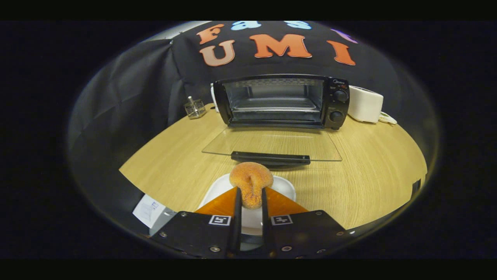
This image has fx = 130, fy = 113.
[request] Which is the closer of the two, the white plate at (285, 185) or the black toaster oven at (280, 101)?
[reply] The white plate
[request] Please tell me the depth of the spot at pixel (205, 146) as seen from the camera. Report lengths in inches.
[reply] 13.7 in
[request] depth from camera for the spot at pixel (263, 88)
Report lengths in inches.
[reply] 19.1 in
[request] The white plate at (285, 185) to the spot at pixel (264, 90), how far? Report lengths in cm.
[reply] 46.2 cm
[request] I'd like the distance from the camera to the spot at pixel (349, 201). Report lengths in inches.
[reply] 5.7 in
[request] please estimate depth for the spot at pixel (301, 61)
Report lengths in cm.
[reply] 52.9 cm
